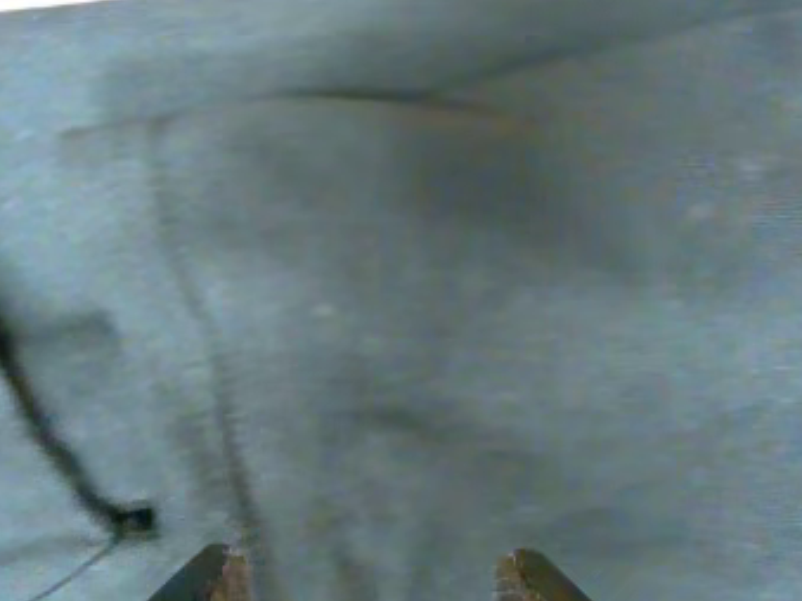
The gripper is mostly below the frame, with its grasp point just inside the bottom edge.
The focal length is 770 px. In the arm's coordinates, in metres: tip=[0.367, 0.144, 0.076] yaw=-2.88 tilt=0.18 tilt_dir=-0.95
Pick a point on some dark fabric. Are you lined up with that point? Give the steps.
Dark fabric: at (429, 270)
Spot straight below the gripper: (391, 368)
Error right in the picture ≈ 0.008 m
Error up in the picture ≈ 0.023 m
Picture right, in the arm's axes = (cos(yaw), sin(yaw)) = (cos(-2.88), sin(-2.88)) = (-0.966, -0.259)
Picture up, in the arm's axes = (-sin(yaw), cos(yaw)) = (0.259, -0.966)
Move = error right × picture right + error up × picture up = 0.008 × (-0.966, -0.259) + 0.023 × (0.259, -0.966) = (-0.002, -0.024) m
Target = tip + move = (0.367, 0.144) + (-0.002, -0.024) = (0.365, 0.120) m
Length of the move = √((-0.002)² + (-0.024)²) = 0.024 m
Lined up (within 0.02 m)? 0.024 ≥ 0.02, so no
